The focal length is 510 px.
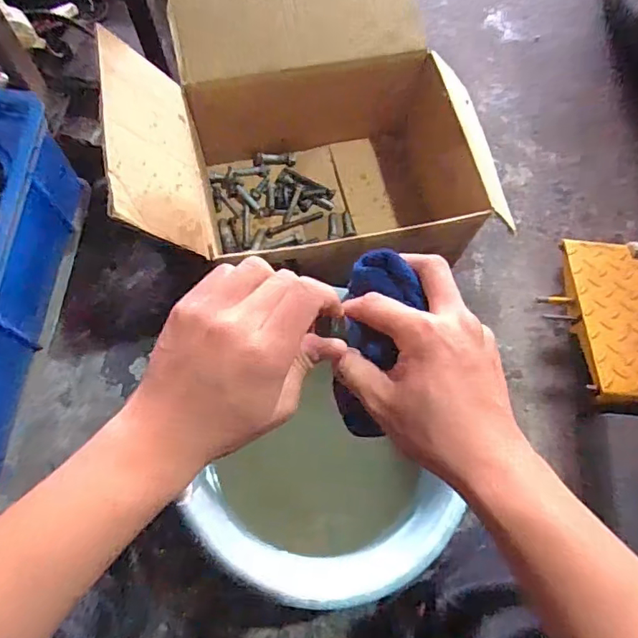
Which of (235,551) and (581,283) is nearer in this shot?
(235,551)

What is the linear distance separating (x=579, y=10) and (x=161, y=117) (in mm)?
1005

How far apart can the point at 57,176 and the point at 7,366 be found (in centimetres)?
24.2

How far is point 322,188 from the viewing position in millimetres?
948

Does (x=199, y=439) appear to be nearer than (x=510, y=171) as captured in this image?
Yes

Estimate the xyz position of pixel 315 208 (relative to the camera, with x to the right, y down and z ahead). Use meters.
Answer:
(-0.006, -0.203, 0.938)

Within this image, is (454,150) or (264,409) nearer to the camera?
(264,409)

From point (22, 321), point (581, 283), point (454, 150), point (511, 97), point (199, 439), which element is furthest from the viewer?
point (511, 97)

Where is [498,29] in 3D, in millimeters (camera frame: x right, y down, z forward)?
(401, -647, 1133)

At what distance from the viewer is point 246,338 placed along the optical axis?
10.57 inches

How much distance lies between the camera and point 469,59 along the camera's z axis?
1116 millimetres

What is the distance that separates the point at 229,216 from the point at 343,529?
1.825ft

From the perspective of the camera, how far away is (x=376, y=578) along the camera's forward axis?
618 millimetres

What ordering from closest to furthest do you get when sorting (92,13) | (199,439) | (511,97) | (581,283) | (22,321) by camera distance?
(199,439) < (22,321) < (581,283) < (92,13) < (511,97)

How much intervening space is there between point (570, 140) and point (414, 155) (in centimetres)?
35.1

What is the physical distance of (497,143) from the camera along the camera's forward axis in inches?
41.00

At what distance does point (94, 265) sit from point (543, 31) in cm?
105.7

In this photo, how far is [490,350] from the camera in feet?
0.983

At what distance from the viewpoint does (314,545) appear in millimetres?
730

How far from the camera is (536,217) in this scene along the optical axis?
982 millimetres

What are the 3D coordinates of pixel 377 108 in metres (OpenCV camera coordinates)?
(0.105, -0.377, 0.910)

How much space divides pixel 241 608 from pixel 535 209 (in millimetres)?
857

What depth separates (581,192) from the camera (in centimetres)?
99.7
